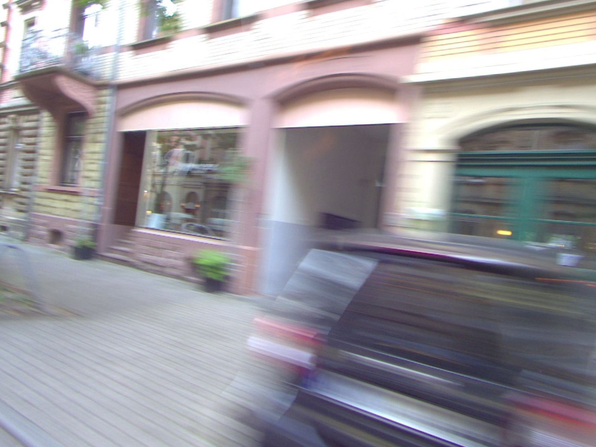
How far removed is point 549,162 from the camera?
5.43 m

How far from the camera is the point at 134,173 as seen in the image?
11.2m

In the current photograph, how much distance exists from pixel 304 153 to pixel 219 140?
6.20 m

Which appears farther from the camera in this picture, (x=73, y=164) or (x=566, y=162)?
(x=73, y=164)

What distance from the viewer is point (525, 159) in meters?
5.57

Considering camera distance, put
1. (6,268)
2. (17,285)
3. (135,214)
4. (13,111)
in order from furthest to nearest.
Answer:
(13,111), (135,214), (6,268), (17,285)

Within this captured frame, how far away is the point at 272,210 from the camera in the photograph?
8.41 metres

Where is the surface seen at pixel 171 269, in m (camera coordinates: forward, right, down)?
(8.95, -2.80, 0.98)

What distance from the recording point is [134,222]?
11283mm

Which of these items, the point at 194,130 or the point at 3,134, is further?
the point at 3,134

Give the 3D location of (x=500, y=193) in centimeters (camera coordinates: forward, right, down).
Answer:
(1079, 537, -75)

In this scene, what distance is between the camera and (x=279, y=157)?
8.44m

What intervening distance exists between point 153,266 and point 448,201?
6.56 m

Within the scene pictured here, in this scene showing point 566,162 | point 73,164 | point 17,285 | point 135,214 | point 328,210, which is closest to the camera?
point 566,162

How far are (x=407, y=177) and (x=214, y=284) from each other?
13.1 feet

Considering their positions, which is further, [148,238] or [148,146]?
[148,146]

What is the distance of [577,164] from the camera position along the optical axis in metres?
5.26

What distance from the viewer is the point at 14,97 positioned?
45.4 ft

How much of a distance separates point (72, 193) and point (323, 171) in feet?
22.9

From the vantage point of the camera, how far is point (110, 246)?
421 inches

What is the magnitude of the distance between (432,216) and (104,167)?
8.55m

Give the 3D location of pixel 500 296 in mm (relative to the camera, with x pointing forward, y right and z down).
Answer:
(1493, 747, 258)

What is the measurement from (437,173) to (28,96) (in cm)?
1145
